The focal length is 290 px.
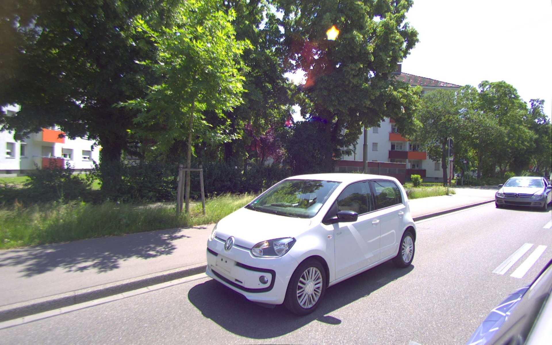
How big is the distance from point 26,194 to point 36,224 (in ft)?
12.9

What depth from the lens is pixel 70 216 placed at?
5.53 meters

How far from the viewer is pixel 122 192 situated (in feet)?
31.8

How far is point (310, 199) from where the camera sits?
516 centimetres

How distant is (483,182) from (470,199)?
2162 centimetres

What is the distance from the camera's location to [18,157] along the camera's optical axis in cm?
2529

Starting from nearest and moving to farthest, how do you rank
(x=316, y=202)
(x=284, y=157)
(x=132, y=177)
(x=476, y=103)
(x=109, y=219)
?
(x=316, y=202), (x=109, y=219), (x=132, y=177), (x=284, y=157), (x=476, y=103)

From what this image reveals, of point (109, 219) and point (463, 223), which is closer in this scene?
point (109, 219)

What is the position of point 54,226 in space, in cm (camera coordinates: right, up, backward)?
(-408, -103, -534)

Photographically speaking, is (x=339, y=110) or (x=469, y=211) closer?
(x=469, y=211)

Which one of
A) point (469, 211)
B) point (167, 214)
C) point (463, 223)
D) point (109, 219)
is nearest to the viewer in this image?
point (109, 219)

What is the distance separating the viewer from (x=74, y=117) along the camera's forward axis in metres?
9.77

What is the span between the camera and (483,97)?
34.1 metres

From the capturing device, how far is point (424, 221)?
352 inches

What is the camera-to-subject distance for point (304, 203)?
5.14m

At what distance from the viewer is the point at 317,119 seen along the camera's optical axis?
18379 millimetres

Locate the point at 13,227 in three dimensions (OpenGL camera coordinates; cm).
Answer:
(-462, -101, -509)

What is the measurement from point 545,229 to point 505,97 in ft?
106

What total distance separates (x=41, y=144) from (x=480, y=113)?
1913 inches

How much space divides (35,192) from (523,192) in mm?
18375

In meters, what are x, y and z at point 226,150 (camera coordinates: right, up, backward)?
(-3.28, 1.31, -20.39)

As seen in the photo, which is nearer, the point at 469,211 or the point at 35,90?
the point at 35,90

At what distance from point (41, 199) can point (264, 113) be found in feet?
51.8
